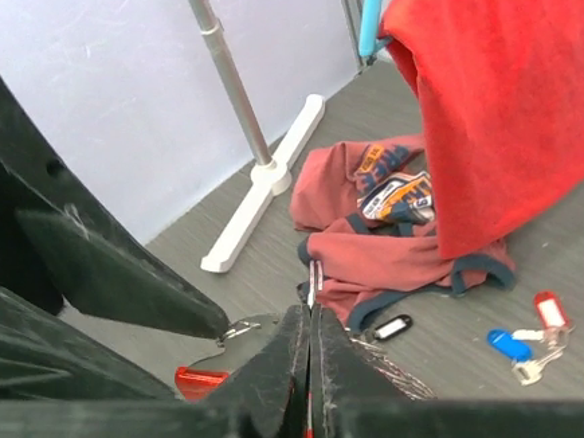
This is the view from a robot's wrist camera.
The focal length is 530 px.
[INFO] camera-to-pixel column 94, row 23 distance: 710mm
[INFO] pixel column 305, row 391 depth (from camera): 90mm
[INFO] pixel column 133, row 112 camera depth: 788mm
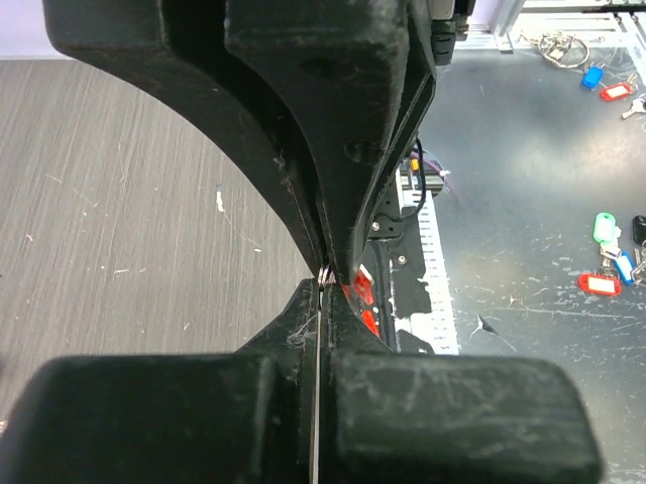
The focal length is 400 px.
[INFO] camera-to-pixel column 210, row 169 distance: 551mm
[INFO] pixel column 72, row 63 depth (from camera): 640mm
[INFO] pixel column 99, row 208 camera depth: 523mm
